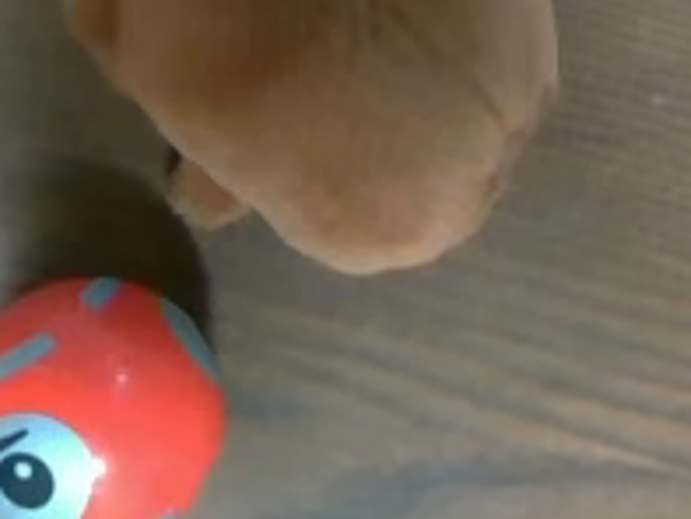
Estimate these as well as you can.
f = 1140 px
From the lens, point (152, 331) is about 24 centimeters away.
Judging by eye, point (54, 166) is 28 centimeters from the camera.
With point (163, 468) set to zero depth, point (412, 299) sits at 7 centimeters.
A straight line from point (412, 299) to point (163, 468) would be 9 centimeters long.
The vector from point (128, 12) to point (552, 82) has a length of 9 centimeters.
Of point (303, 376) and point (128, 12), the lower depth value goes to point (128, 12).
In this image, the depth of point (552, 82) is roughly 25 centimeters.
